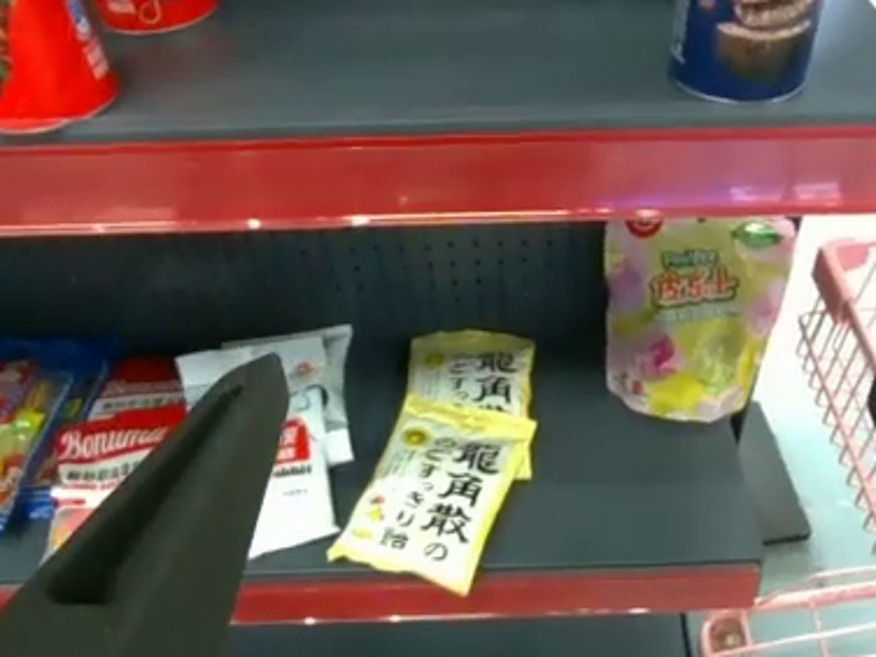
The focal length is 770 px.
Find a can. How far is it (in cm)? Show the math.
Location: (744, 26)
Opposite edges: (674, 45), (811, 45)
Size in the image = 811 - 674 = 137 px
True size ≈ 6.1 cm
Distance from the camera = focal length × true size / size in the image = 770 × 6.1 / 137 = 34.3 cm
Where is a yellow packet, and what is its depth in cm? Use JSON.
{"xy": [429, 504], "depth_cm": 68.6}
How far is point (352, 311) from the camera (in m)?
0.827
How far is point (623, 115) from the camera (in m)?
0.353
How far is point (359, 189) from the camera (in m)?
0.362
